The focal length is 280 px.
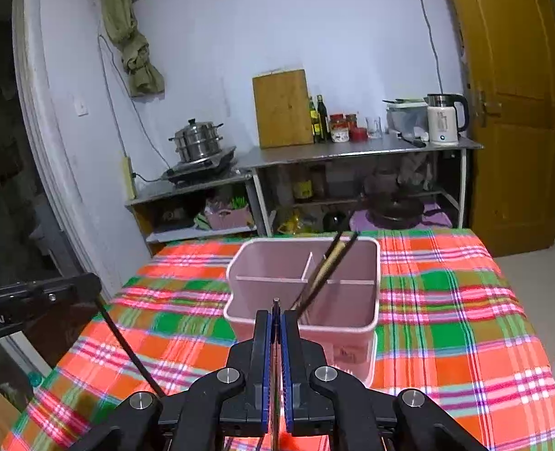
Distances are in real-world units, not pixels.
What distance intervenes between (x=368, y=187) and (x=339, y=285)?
1.375 meters

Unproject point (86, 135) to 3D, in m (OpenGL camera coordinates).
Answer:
(-0.945, 0.471, -1.114)

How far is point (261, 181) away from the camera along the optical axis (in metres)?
1.344

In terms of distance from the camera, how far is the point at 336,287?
0.255 metres

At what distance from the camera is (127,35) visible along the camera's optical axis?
1.222 metres

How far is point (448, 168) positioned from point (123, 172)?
177.4 cm

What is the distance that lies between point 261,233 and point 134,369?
3.610 feet

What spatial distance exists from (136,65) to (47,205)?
3.622 feet

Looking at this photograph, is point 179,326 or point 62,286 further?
point 179,326

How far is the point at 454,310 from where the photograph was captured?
0.316 meters

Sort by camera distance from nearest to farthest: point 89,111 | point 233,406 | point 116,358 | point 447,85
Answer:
point 233,406, point 116,358, point 89,111, point 447,85

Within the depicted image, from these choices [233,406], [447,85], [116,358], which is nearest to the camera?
[233,406]

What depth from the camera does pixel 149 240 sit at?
4.973 feet

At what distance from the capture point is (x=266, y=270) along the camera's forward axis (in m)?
0.325

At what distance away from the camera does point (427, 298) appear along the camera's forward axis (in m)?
0.351

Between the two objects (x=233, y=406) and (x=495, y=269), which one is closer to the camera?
(x=233, y=406)

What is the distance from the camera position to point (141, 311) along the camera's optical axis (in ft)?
1.476

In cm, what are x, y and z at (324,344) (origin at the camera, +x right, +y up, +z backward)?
(4.2, -10.6, -23.3)

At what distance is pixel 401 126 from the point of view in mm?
1327

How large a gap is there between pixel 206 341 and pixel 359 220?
4.021 ft

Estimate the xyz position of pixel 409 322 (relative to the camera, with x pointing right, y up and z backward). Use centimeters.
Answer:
(17.4, -12.3, -32.2)

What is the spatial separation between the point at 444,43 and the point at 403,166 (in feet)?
2.811

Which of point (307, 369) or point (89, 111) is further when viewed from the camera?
point (89, 111)
